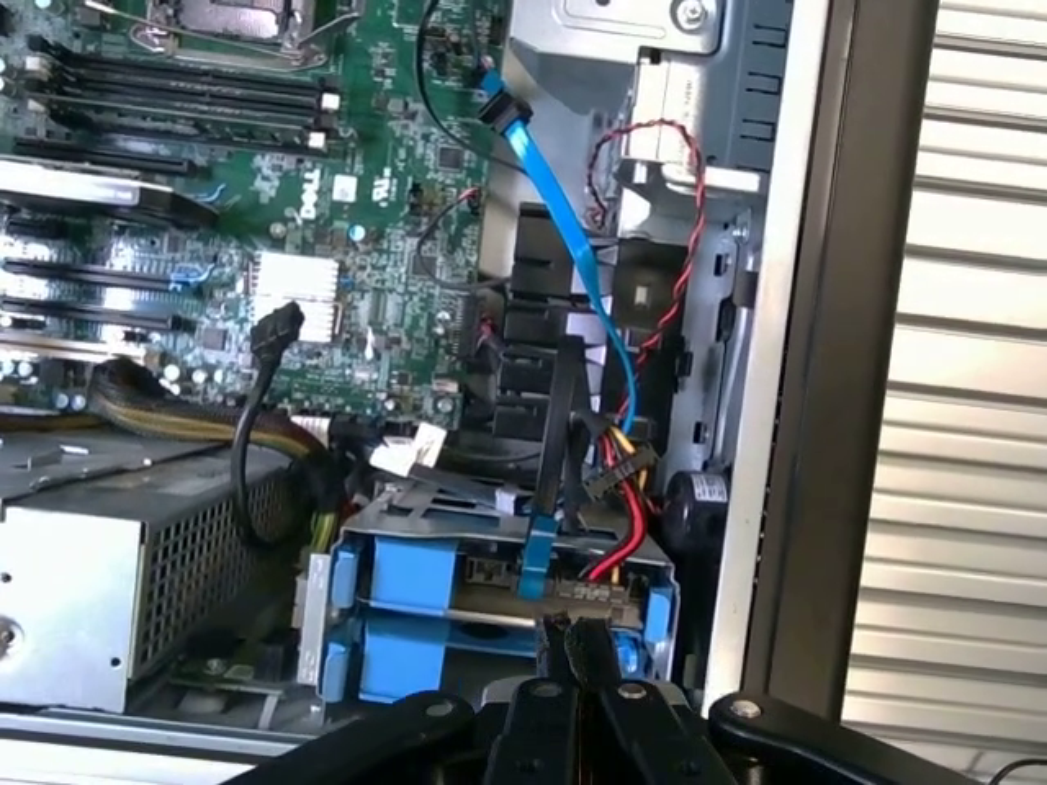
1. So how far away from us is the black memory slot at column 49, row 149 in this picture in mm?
roughly 334 millimeters
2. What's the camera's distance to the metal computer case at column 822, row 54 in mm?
roughly 194 millimeters
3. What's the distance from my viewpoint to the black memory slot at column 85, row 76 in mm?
roughly 332 millimeters
